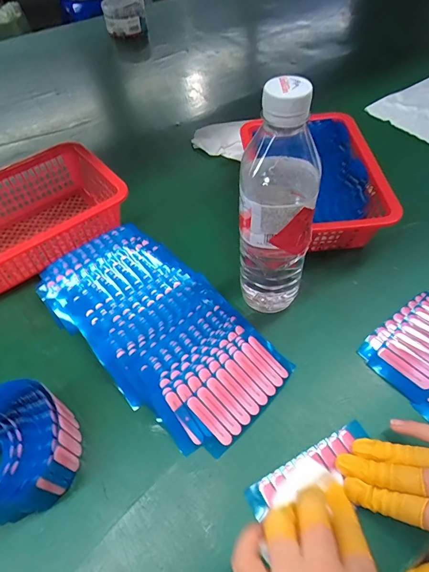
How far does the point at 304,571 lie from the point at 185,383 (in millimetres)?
158

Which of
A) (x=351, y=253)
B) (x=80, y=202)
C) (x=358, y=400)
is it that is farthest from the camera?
(x=80, y=202)

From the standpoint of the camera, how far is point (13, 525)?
288 mm

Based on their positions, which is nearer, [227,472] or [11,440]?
[11,440]

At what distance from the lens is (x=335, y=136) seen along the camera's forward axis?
502 millimetres

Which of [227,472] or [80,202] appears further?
[80,202]

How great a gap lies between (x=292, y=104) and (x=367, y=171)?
0.860ft

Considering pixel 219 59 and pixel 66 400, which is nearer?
pixel 66 400

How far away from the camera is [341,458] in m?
0.30

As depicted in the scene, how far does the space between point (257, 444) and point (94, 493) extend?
5.54 inches

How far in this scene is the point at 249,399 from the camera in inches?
13.05

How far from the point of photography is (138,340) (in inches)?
13.91

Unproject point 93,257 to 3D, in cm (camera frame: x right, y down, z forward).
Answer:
(-14.0, -3.3, 42.5)

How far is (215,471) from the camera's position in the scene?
0.31m

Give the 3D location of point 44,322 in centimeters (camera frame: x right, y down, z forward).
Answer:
(-18.7, 4.0, 40.3)

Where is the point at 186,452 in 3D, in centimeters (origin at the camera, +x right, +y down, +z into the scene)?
(-2.4, 14.5, 31.8)

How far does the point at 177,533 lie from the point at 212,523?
0.091 ft

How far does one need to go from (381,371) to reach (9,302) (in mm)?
407

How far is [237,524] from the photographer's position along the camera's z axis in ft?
0.94

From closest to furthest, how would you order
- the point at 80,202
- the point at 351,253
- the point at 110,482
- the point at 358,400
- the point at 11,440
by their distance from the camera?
1. the point at 11,440
2. the point at 110,482
3. the point at 358,400
4. the point at 351,253
5. the point at 80,202

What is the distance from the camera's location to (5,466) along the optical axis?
0.26 metres

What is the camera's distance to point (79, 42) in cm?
86.9

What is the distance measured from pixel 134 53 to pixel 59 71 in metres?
0.24
